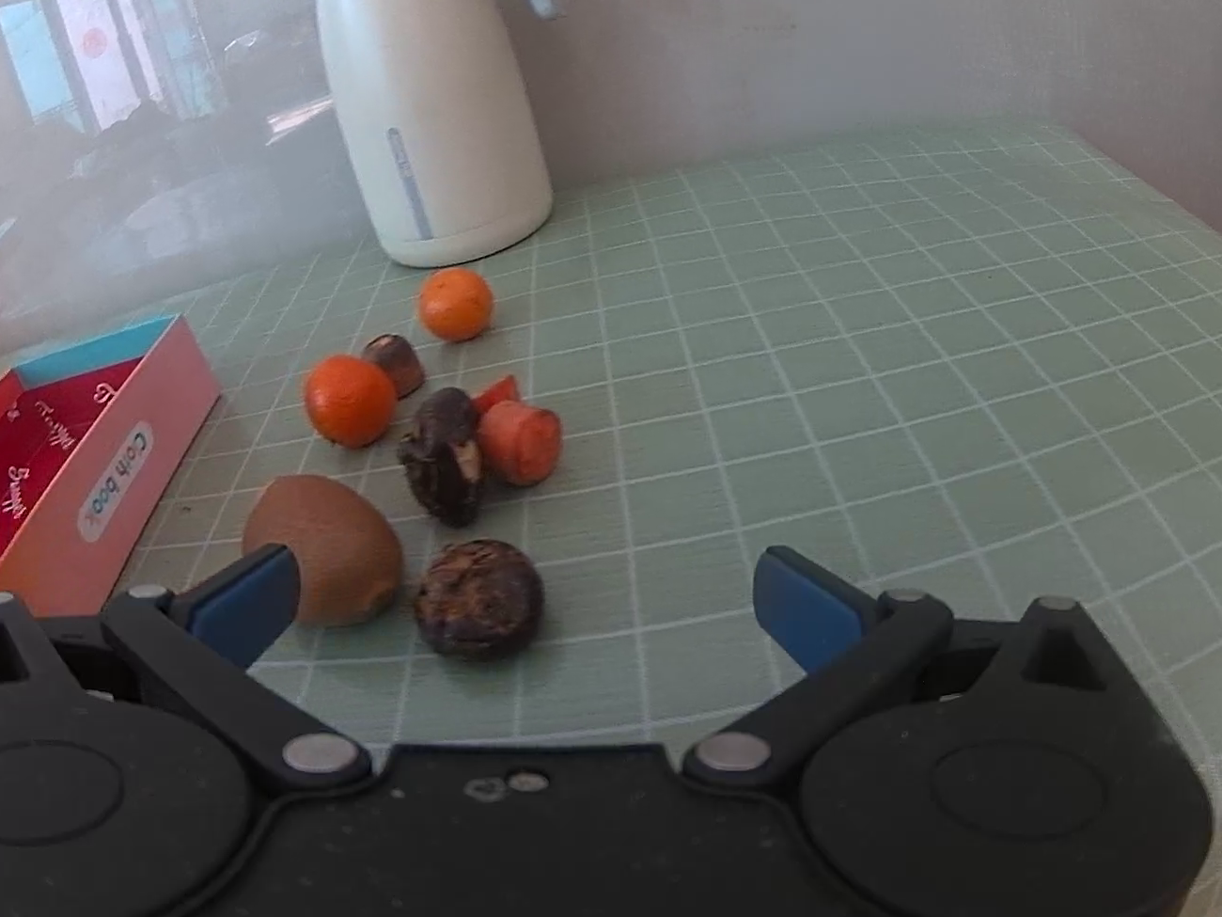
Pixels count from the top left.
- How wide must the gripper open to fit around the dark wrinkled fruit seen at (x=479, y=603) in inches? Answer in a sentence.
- A gripper closing on the dark wrinkled fruit seen at (x=479, y=603) needs an opening of about 1.5 inches.
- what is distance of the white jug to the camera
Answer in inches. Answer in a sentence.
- The distance between the camera and the white jug comes out to 15.7 inches.
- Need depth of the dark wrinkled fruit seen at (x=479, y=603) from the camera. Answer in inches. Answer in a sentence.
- The distance from the camera to the dark wrinkled fruit seen at (x=479, y=603) is 7.8 inches.
